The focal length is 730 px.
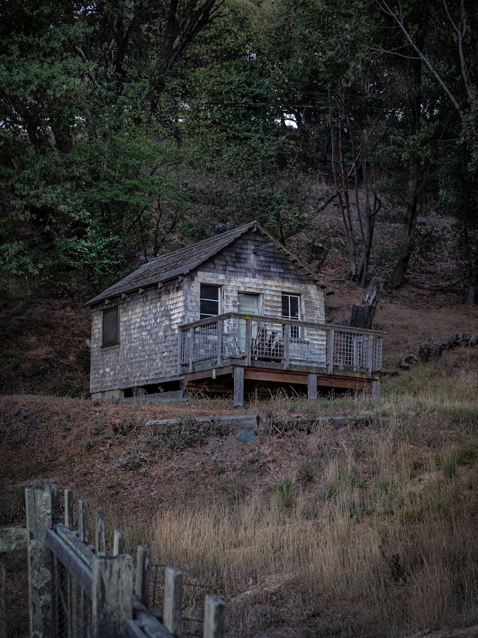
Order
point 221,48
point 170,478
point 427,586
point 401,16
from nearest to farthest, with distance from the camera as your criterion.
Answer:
point 427,586 < point 170,478 < point 401,16 < point 221,48

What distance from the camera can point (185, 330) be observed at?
21.6 meters

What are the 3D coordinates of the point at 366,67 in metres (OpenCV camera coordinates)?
(6.34, -12.51, 36.06)

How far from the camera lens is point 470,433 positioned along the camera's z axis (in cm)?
1409

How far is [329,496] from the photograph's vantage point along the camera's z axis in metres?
11.8

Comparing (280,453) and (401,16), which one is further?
(401,16)

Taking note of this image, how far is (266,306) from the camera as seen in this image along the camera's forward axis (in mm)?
23500

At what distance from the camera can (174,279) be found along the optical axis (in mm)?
22297

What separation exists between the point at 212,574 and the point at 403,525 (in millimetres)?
2770

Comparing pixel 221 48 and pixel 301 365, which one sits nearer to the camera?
pixel 301 365

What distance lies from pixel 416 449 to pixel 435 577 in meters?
6.15

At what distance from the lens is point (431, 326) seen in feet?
108

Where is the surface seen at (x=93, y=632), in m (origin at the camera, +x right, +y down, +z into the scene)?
(-0.66, 1.43, 3.30)

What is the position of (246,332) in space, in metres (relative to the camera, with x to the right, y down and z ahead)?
(0.21, 0.35, 19.52)

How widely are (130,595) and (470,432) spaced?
12.0 metres

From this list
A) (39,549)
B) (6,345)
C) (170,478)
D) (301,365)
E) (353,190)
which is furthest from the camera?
(353,190)

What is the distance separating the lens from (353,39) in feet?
107

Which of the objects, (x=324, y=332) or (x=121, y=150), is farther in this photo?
(x=121, y=150)

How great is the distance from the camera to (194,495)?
41.7ft

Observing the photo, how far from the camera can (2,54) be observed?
2462 centimetres

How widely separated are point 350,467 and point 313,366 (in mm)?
8337

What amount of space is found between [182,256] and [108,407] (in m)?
8.19

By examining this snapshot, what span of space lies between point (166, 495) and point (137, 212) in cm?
2253
